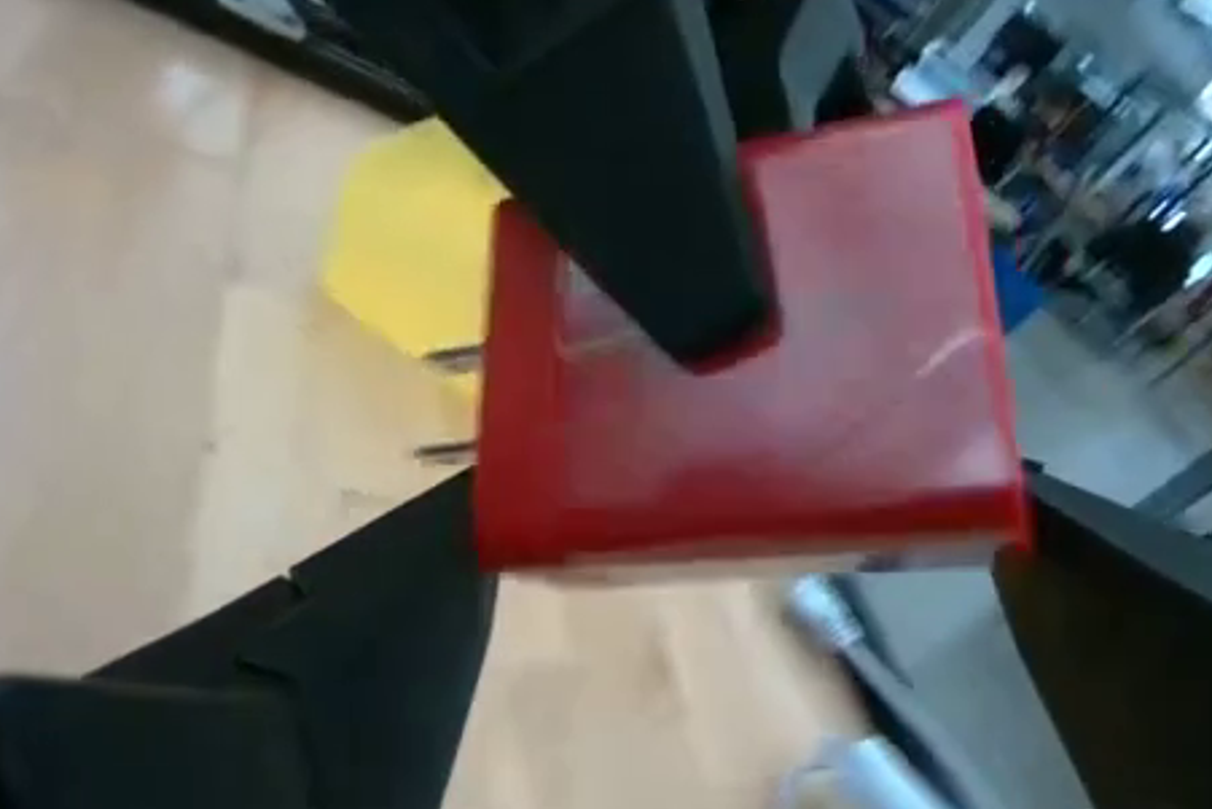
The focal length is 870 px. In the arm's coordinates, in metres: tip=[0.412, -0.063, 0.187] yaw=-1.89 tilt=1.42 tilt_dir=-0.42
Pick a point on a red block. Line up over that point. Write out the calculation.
Red block: pixel (826, 444)
Spot straight below the gripper: (738, 498)
Error right in the picture ≈ -0.006 m (measured parallel to the ground, though from here the point appears right of the landing spot)
Error up in the picture ≈ -0.016 m (measured parallel to the ground, though from here the point appears above the landing spot)
Picture right, in the arm's axes = (cos(yaw), sin(yaw)) = (cos(-1.89), sin(-1.89)) = (-0.314, -0.949)
Picture up, in the arm's axes = (-sin(yaw), cos(yaw)) = (0.949, -0.314)
Move = error right * picture right + error up * picture up = -0.006 * (-0.314, -0.949) + (-0.016) * (0.949, -0.314) = (-0.013, 0.011) m
Target = tip + move = (0.412, -0.063) + (-0.013, 0.011) = (0.399, -0.052) m
Distance to move = sqrt((-0.013)^2 + 0.011^2) = 0.017 m
Lined up already (within 0.02 m)? 0.017 < 0.02, so yes
